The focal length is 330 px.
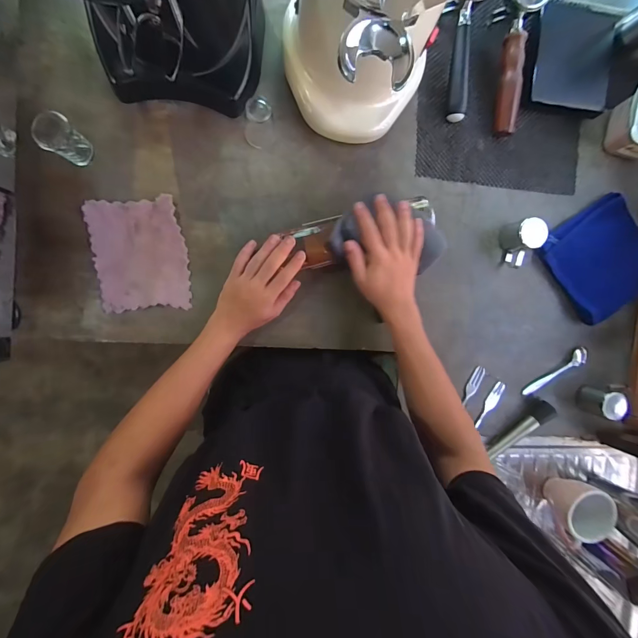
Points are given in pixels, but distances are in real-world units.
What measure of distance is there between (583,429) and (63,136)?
0.952 m

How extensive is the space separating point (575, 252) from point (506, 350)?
192 millimetres

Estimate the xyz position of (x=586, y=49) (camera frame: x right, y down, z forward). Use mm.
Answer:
(442, -445, 542)

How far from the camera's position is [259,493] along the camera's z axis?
0.786 ft

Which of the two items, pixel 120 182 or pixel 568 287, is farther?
pixel 568 287

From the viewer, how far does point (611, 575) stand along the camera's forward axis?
0.550 m

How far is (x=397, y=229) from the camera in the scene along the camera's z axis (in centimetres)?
45.2

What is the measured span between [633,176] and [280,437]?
74.5 cm

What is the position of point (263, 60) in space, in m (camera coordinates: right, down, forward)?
(-0.082, -0.386, 0.491)

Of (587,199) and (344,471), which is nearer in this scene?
(344,471)

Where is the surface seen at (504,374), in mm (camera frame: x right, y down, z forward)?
(324, 97, 573)

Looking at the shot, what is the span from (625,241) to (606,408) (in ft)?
0.921

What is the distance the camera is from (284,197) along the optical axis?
0.505 meters

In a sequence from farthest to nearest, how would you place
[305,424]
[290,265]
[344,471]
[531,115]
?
[531,115] > [290,265] > [305,424] > [344,471]

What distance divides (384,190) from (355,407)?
1.176 feet

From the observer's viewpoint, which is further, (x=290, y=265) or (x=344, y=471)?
(x=290, y=265)

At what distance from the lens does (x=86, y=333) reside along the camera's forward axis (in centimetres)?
48.7

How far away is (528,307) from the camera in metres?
0.568

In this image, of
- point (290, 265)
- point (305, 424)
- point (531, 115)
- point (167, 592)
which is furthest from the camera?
point (531, 115)

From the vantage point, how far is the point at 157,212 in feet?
1.575

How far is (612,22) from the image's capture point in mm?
528

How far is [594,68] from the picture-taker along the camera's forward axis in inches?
21.23

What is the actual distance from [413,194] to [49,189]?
53.9 centimetres
